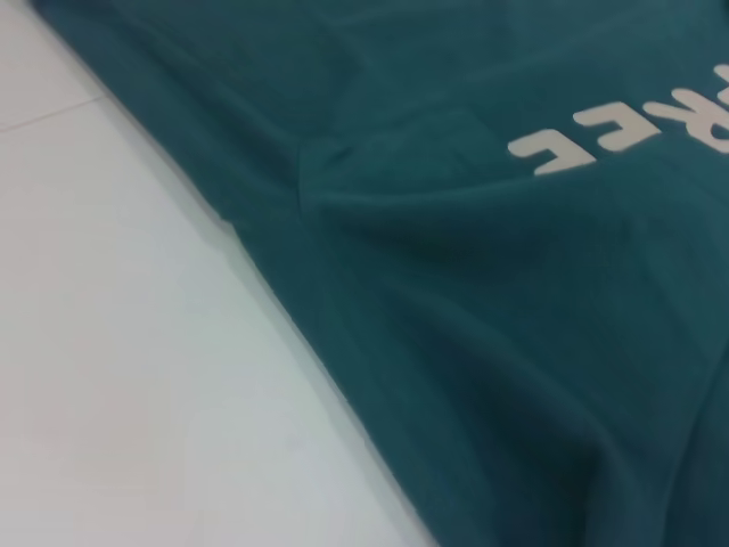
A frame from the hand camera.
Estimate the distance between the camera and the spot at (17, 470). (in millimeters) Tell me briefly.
230 mm or so.

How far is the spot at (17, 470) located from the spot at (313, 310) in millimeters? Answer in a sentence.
I get 114 mm.

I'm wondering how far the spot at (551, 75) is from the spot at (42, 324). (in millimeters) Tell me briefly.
~277 mm

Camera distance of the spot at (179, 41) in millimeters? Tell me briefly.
405 mm, roughly.

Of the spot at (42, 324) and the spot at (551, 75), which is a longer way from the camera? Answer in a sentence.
I'd go with the spot at (551, 75).

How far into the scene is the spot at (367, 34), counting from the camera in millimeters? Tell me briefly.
Around 405 mm.

